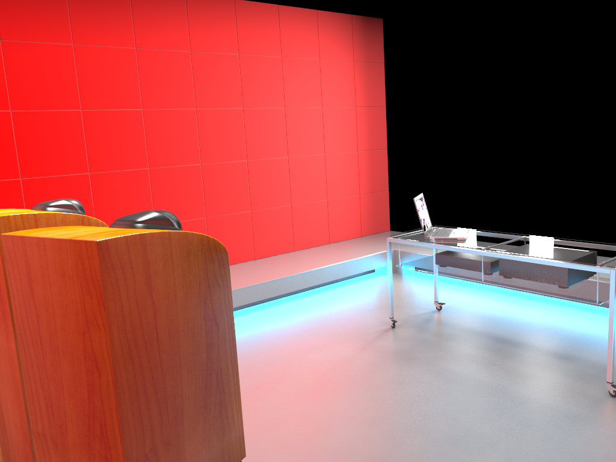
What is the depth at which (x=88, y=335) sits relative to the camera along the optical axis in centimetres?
66

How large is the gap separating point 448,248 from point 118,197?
273 cm

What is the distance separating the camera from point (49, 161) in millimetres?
4120

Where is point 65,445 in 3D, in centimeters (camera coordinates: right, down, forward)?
(-33, 29, 73)

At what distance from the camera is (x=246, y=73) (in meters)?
5.14

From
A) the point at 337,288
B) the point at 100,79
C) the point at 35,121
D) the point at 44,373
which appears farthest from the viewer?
the point at 337,288

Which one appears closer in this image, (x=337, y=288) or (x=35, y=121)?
(x=35, y=121)

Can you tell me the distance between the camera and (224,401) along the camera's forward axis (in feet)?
2.70

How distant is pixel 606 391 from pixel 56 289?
297cm

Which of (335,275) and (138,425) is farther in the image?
(335,275)

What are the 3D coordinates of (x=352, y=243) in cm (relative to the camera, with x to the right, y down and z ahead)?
(50, 14, 592)

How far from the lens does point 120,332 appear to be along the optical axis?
2.13 feet

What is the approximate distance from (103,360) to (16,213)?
56 cm

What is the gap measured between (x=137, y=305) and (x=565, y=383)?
289 cm

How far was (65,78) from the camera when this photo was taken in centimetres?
414

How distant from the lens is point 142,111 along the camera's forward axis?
4534mm

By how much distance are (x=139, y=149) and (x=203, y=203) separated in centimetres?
76

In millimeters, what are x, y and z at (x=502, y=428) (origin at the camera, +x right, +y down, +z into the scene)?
(921, 938, 2533)

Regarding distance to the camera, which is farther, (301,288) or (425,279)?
(425,279)

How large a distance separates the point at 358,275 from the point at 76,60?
10.6 ft

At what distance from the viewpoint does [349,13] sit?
5.88 metres

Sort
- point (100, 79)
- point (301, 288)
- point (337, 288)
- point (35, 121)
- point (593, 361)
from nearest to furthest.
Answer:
1. point (593, 361)
2. point (35, 121)
3. point (100, 79)
4. point (301, 288)
5. point (337, 288)

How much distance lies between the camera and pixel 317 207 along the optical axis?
5.84 m
